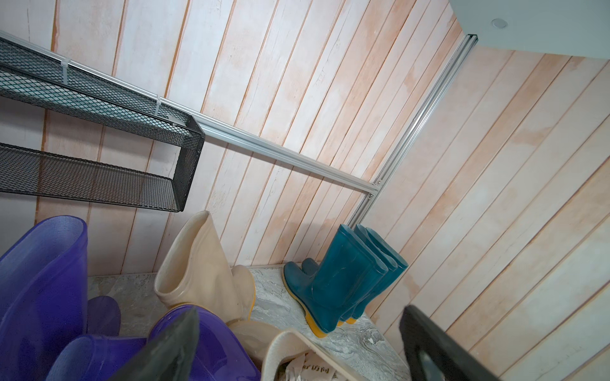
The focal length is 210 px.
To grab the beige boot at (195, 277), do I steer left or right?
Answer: left
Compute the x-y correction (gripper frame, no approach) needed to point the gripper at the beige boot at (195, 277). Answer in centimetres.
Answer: left by 14.6, down by 14.4
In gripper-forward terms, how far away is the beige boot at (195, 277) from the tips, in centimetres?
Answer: 15.7
